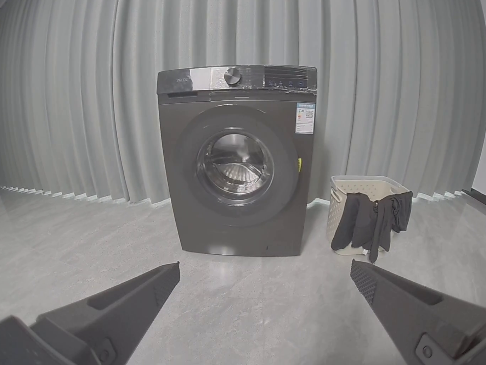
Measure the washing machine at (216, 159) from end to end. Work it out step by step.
Real size ≈ 57.9 cm
Edges: (164, 159), (311, 161)
Size in pixels = √((311 - 164)² + (161 - 159)²) = 147 px
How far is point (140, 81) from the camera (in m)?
1.031
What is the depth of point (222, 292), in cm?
66.0
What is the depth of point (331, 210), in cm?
91.8
